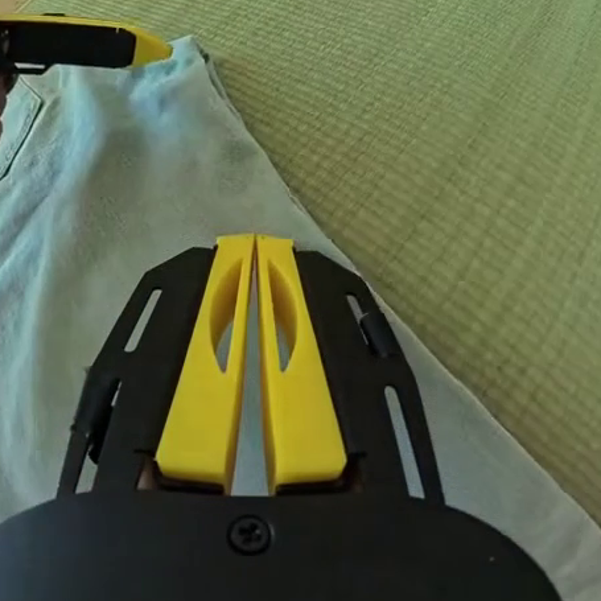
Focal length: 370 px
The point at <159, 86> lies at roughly 23.6 centimeters from the camera.
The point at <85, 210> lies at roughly 21.9 centimeters from the camera.
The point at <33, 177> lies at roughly 23.8 centimeters from the camera.
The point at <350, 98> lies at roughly 22.5 centimeters from the camera.
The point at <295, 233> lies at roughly 19.4 centimeters from the camera.
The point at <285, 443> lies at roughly 6.8 centimeters from the camera.
